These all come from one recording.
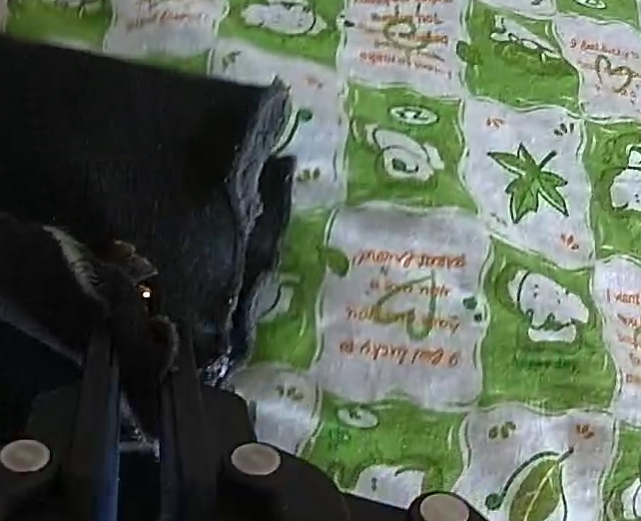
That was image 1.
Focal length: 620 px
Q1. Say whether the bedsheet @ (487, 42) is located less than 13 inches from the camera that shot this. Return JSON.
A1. {"value": true}

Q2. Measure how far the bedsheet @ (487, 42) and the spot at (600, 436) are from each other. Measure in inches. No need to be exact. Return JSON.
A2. {"value_in": 5}

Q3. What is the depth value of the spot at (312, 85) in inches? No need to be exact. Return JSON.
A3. {"value_in": 7}

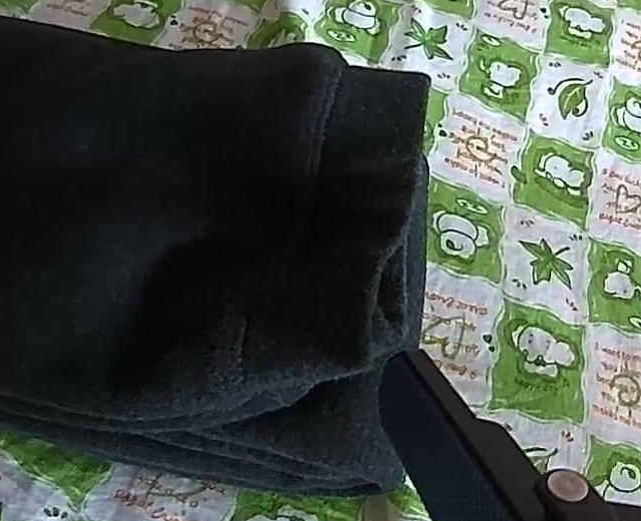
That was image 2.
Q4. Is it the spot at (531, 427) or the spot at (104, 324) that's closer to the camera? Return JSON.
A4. {"value": "spot at (104, 324)"}

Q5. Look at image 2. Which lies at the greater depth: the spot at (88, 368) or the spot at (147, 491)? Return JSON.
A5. {"value": "spot at (147, 491)"}

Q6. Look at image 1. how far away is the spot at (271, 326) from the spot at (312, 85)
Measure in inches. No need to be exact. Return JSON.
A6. {"value_in": 3}

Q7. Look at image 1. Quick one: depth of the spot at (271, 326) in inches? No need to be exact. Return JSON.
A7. {"value_in": 6}

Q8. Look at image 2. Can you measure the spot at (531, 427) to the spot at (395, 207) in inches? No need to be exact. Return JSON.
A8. {"value_in": 4}

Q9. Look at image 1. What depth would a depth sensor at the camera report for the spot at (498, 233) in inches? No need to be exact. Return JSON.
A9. {"value_in": 7}

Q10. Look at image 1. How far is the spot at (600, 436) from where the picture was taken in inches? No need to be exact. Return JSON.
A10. {"value_in": 6}

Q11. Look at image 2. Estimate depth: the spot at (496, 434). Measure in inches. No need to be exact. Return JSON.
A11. {"value_in": 4}

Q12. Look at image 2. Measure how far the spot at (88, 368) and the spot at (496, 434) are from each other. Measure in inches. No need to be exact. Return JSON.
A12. {"value_in": 4}

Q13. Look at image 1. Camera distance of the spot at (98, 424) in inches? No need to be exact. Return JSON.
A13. {"value_in": 3}

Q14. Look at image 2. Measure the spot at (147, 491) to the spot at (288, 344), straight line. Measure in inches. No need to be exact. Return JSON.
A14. {"value_in": 3}

